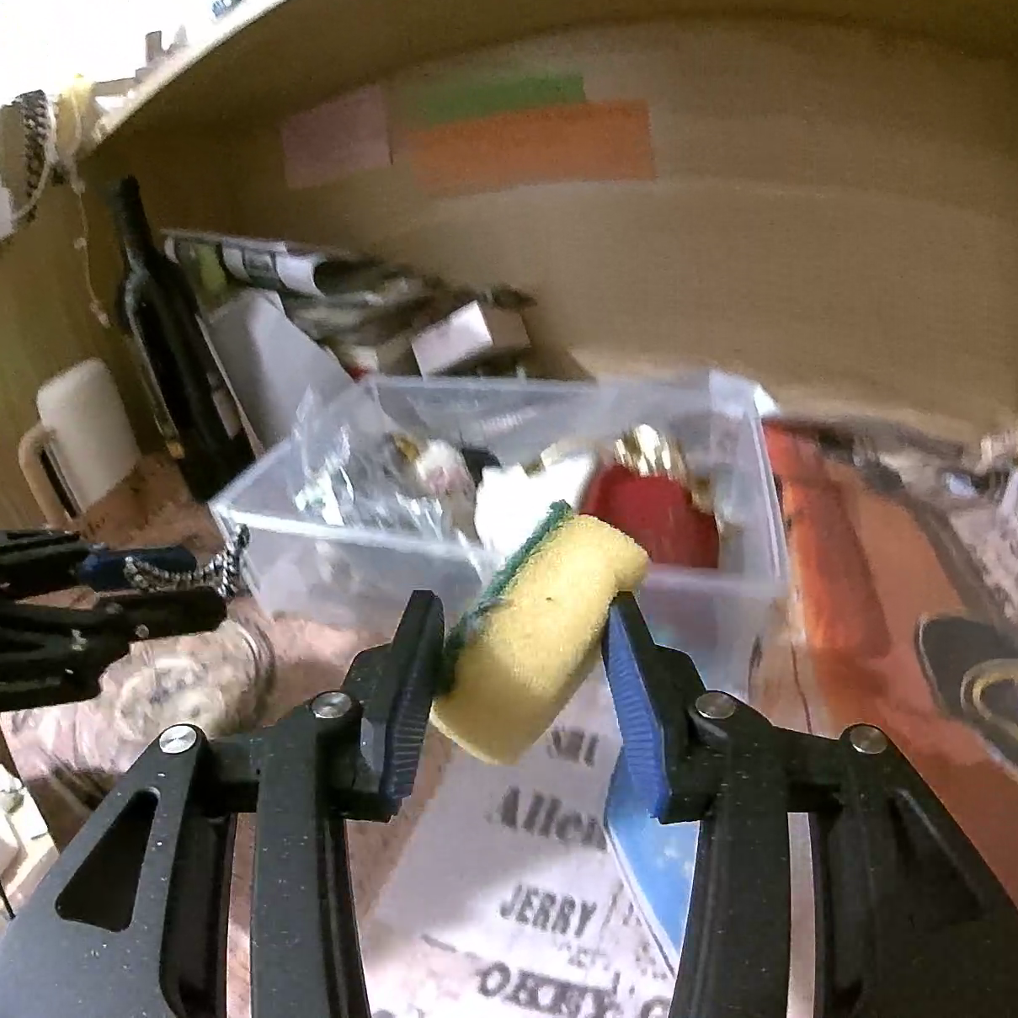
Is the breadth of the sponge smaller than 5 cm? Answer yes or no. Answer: yes
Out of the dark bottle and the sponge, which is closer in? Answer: In this photo, of the dark bottle and the sponge, the one closer to the camera is the sponge.
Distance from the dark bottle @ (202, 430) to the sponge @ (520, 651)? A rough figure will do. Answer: A string stretched from the sponge @ (520, 651) to the dark bottle @ (202, 430) would measure 38 cm.
